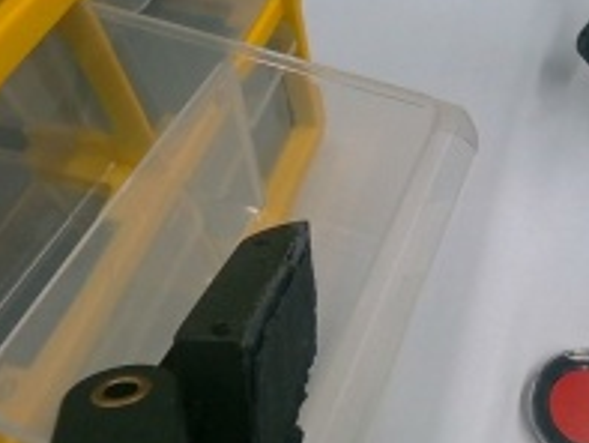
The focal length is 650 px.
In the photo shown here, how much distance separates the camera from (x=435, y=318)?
0.351 m

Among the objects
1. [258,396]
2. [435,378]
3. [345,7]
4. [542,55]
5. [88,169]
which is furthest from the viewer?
[345,7]

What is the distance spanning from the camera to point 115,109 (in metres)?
0.241

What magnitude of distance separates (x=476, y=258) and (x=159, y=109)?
20.8 centimetres

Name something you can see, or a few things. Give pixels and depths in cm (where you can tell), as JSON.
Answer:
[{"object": "drawer", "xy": [228, 172]}, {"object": "red round disc", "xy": [587, 408], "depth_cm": 30.1}]

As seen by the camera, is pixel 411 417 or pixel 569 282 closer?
pixel 411 417

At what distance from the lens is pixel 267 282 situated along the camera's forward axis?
0.086 meters

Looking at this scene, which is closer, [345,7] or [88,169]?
[88,169]

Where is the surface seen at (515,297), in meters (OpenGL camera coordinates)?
(0.124, -0.043, -0.350)

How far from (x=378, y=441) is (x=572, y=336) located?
0.119 metres

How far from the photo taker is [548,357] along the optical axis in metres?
0.327

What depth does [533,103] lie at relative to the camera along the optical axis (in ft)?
1.417

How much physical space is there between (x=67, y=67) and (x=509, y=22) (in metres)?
0.363

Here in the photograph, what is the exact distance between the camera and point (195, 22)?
0.282 m

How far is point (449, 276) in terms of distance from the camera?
0.365 meters

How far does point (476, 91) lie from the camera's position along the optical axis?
1.460ft

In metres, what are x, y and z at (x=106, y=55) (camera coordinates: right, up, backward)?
(-0.059, 0.053, -0.224)
